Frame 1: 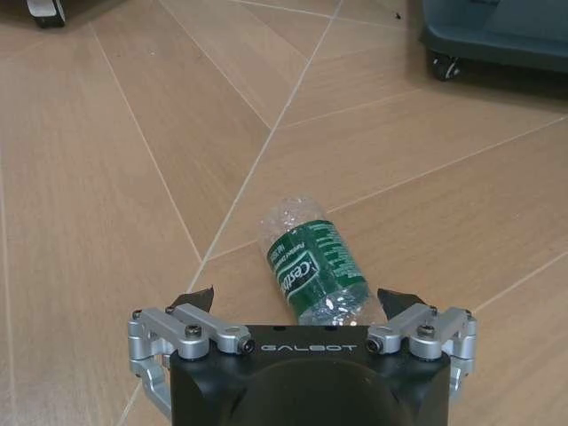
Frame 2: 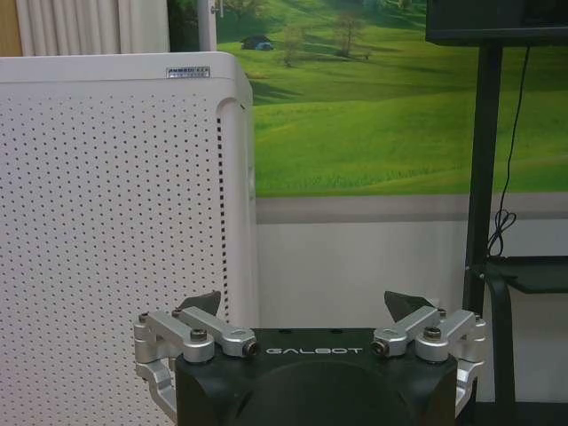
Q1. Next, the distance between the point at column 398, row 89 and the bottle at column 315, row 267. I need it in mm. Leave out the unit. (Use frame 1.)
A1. 369

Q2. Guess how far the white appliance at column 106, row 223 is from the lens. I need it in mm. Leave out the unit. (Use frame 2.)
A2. 590

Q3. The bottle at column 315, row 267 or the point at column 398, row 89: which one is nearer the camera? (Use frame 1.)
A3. bottle at column 315, row 267

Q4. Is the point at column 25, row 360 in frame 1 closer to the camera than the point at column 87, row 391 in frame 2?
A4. Yes

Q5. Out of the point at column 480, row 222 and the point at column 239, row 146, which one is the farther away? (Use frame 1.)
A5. point at column 239, row 146

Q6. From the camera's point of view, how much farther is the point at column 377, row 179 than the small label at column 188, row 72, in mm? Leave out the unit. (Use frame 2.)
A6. 524

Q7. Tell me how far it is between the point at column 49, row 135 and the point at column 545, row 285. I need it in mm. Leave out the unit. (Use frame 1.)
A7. 510

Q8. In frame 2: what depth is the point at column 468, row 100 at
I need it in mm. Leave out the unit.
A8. 1023

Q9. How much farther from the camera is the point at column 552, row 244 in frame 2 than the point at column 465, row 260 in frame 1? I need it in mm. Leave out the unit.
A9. 777

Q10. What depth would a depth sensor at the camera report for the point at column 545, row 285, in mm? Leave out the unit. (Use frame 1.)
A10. 292

